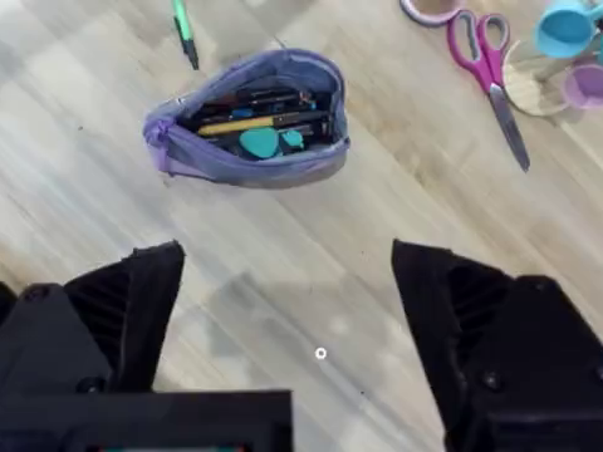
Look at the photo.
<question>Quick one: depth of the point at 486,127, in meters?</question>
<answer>Around 0.571 meters.</answer>
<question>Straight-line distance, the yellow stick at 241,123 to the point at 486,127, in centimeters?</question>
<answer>Around 30.2 centimeters.</answer>
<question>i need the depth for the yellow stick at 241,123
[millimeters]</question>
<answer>Around 492 millimeters.</answer>
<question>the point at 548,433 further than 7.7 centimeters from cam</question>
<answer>Yes.</answer>
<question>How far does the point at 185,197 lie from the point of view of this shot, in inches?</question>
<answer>Around 20.3 inches.</answer>
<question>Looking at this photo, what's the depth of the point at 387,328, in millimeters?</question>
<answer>Around 541 millimeters.</answer>
